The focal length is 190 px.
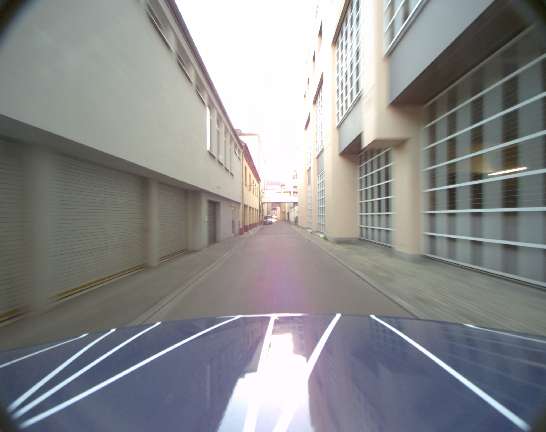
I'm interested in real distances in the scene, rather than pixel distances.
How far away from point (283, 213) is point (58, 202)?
191ft

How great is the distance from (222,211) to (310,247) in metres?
5.60

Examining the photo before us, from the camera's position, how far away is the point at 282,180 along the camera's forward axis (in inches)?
2983

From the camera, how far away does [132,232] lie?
17.5 ft

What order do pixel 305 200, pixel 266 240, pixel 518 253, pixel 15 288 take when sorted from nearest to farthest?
pixel 15 288 < pixel 518 253 < pixel 266 240 < pixel 305 200

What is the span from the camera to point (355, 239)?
9960 mm

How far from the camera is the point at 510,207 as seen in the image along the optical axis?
9.49 meters

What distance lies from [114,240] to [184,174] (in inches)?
109

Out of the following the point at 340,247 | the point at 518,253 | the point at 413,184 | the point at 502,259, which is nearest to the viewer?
the point at 518,253

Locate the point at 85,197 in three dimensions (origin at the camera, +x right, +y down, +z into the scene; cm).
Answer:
(-385, -41, 391)

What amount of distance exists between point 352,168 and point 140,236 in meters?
9.51

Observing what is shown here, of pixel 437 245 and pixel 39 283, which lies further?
pixel 437 245

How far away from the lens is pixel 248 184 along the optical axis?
69.7 ft

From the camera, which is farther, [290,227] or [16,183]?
[290,227]

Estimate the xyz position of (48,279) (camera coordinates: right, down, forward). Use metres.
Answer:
(-3.71, 1.01, 3.16)

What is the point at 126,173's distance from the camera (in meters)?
4.30

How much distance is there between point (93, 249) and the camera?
407 cm

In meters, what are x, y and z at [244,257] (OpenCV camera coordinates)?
(-1.22, 1.59, 7.80)

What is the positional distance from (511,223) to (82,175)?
326 inches

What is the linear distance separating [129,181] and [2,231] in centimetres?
260

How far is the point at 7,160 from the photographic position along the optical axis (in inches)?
108

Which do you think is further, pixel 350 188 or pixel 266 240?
pixel 266 240

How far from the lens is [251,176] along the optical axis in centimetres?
2415
